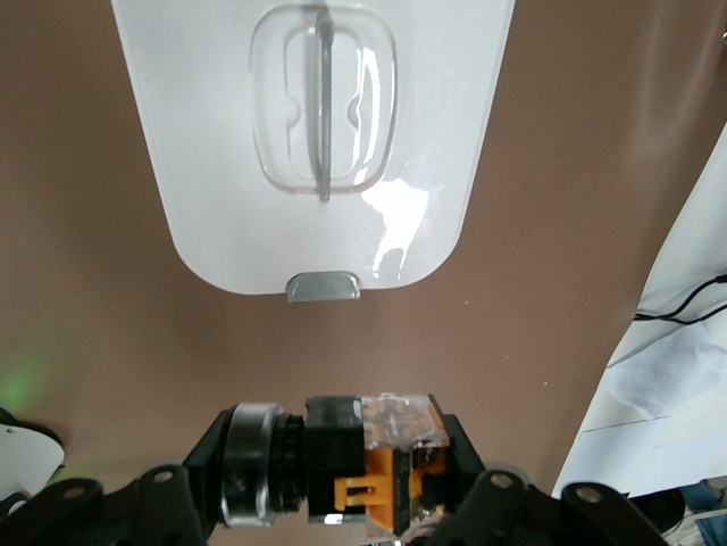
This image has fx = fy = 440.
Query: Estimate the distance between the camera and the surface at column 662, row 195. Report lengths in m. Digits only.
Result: 0.571
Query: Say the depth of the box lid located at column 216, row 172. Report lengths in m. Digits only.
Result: 0.310
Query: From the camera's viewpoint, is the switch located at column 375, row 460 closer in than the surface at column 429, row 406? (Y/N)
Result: Y.
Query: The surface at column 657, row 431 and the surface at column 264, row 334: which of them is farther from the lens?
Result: surface at column 657, row 431
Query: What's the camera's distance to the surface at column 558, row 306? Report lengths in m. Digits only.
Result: 0.679
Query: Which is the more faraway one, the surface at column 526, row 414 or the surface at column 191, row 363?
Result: surface at column 526, row 414
